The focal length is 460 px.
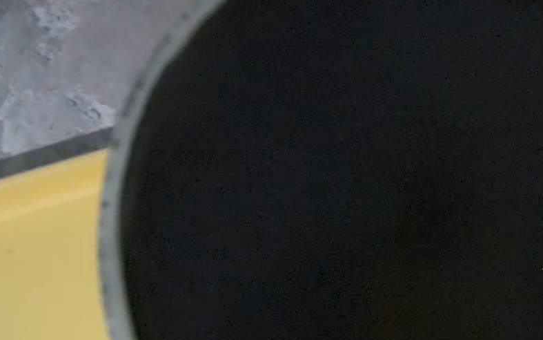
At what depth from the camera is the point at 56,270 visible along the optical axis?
0.182m

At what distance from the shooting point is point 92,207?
7.07 inches

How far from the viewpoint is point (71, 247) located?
181mm

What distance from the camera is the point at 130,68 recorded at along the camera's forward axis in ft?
0.611

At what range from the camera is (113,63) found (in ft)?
0.618

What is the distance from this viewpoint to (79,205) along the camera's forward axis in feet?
0.595

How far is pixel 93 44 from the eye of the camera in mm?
191

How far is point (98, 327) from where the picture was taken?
0.580ft

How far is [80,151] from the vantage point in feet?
0.619
